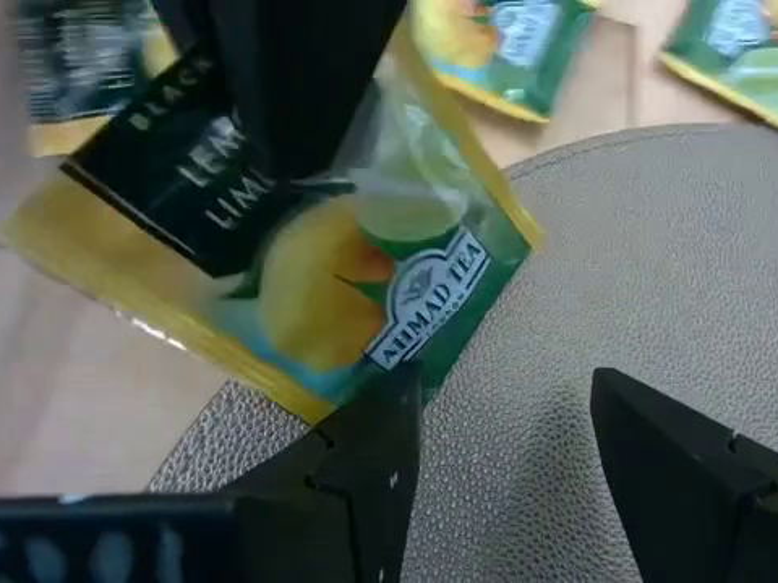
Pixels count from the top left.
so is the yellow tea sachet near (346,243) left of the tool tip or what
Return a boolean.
True
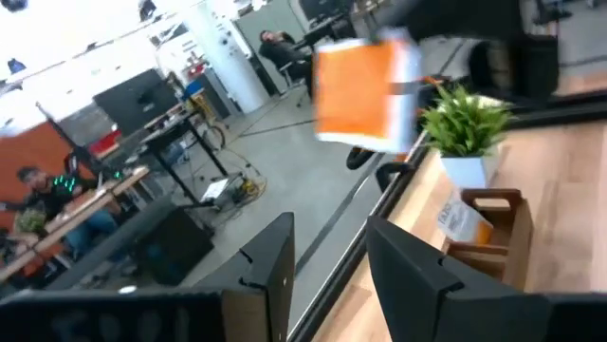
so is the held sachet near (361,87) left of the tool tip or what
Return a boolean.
False
